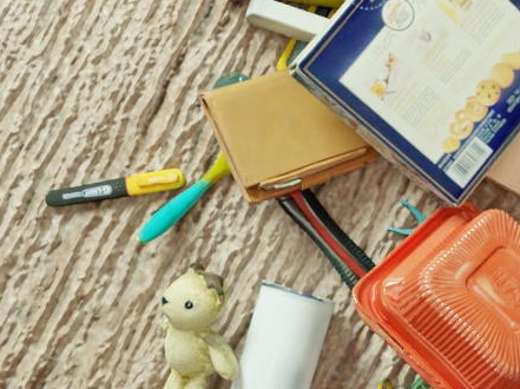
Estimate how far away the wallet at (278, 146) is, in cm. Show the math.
Opposite edges: (244, 198), (371, 147)
Real size across the line of sight: about 11.9 cm
Size in the image = sqrt((371 - 244)^2 + (198 - 147)^2) = 137 px
Focal length: about 1080 px
Distance from the camera = focal length * real size / size in the image = 1080 * 11.9 / 137 = 93.8 cm
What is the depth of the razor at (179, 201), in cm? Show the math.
Opposite edges: (137, 242), (227, 161)
Real size across the line of sight: about 10.6 cm
Size in the image = sqrt((227 - 137)^2 + (242 - 161)^2) = 121 px
Distance from the camera = focal length * real size / size in the image = 1080 * 10.6 / 121 = 94.6 cm
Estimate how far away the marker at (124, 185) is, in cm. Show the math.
Opposite edges: (45, 200), (185, 177)
Real size across the line of sight: about 12.6 cm
Size in the image = sqrt((185 - 45)^2 + (200 - 177)^2) = 142 px
Distance from the camera = focal length * real size / size in the image = 1080 * 12.6 / 142 = 95.8 cm
